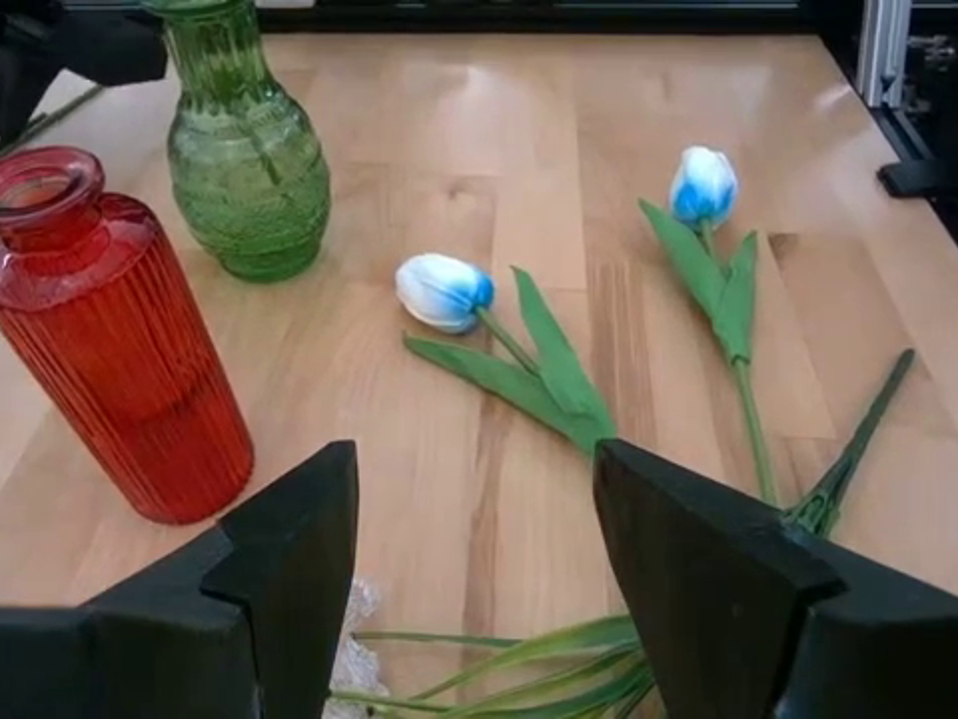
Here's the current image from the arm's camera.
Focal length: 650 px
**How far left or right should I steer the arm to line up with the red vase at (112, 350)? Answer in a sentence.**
Seen from the wrist camera, the red vase at (112, 350) is offset from the fingertips by 9.4cm to the left.

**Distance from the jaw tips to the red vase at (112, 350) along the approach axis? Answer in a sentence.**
Counting only the direction the gripper points, the red vase at (112, 350) is ahead of the jaw tips by 7.3cm.

